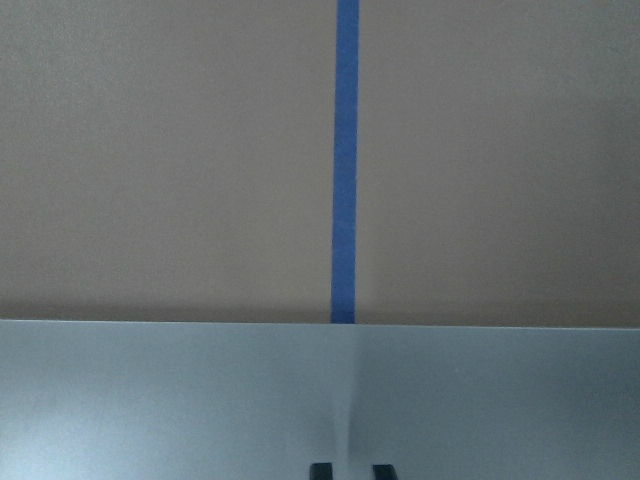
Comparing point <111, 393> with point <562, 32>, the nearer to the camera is point <111, 393>.
